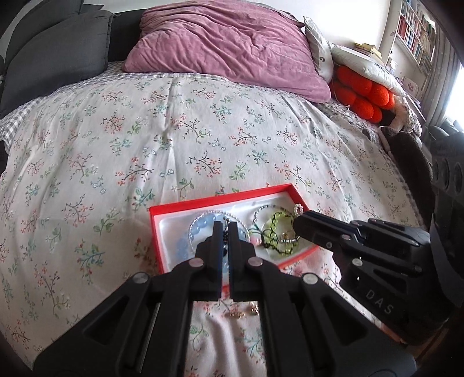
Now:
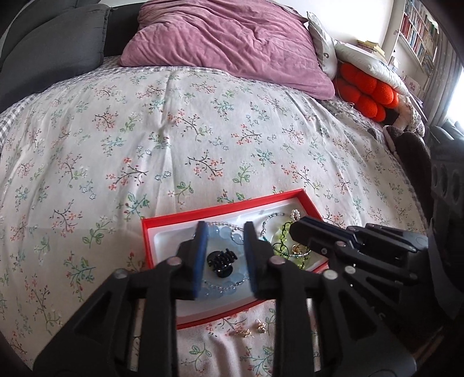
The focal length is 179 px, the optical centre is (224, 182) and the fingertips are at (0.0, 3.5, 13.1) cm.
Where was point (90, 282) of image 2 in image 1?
[99, 265]
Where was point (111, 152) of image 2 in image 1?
[120, 152]
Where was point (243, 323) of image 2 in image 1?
[237, 305]
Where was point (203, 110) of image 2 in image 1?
[203, 114]
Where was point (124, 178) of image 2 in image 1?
[132, 175]
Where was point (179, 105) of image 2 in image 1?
[181, 110]
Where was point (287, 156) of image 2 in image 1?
[280, 156]
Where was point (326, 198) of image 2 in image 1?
[317, 195]
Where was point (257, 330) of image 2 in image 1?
[251, 312]
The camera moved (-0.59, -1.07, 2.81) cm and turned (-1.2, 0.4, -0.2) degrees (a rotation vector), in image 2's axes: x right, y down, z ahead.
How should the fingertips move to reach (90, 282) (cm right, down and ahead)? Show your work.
Same point in image 1: (99, 265)
Lens distortion: too large to triangulate
Estimated depth ~ 12.1 cm
Right of the camera ~ -13.6 cm
Down from the camera ~ 10.1 cm
From the fingertips = (right, down, depth) - fingertips = (-13.6, 10.1, 12.1) - (0.0, 3.5, 13.1) = (-13.6, 6.6, -1.0) cm
Would closing now pinch that exact spot? no
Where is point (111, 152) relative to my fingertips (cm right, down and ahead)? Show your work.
Same point in image 1: (120, 152)
Lens distortion: too large to triangulate
Estimated depth ~ 22.8 cm
Right of the camera ~ -17.0 cm
Down from the camera ~ -4.6 cm
From the fingertips = (right, down, depth) - fingertips = (-17.0, -4.6, 22.8) - (0.0, 3.5, 13.1) = (-17.0, -8.1, 9.7) cm
Would closing now pinch that exact spot? no
